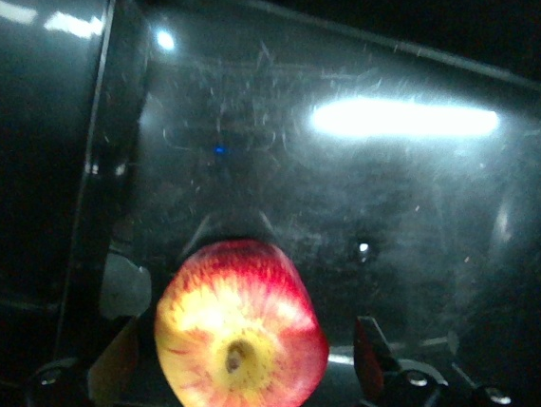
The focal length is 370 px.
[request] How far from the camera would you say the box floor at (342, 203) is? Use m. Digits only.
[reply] 0.197
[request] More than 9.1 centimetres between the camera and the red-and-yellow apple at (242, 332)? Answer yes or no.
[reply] Yes
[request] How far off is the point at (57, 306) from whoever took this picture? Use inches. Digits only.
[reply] 7.4
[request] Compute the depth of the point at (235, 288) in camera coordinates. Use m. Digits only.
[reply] 0.135
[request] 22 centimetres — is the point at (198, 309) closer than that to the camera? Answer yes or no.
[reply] Yes
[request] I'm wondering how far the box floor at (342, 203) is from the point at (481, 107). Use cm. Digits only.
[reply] 9.1
